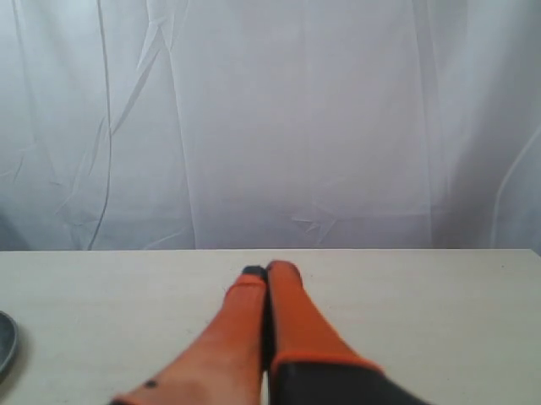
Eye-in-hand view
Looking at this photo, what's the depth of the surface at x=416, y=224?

approx. 80.7 centimeters

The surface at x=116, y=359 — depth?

approx. 46.9 centimeters

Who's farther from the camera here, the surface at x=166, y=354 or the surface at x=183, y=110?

the surface at x=183, y=110

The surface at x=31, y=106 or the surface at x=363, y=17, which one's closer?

the surface at x=363, y=17

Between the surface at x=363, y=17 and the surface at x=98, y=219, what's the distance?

approx. 67.3 centimeters

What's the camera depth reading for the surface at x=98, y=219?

approx. 91.3 centimeters

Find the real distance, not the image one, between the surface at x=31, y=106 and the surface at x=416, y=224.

approx. 80.3 centimeters

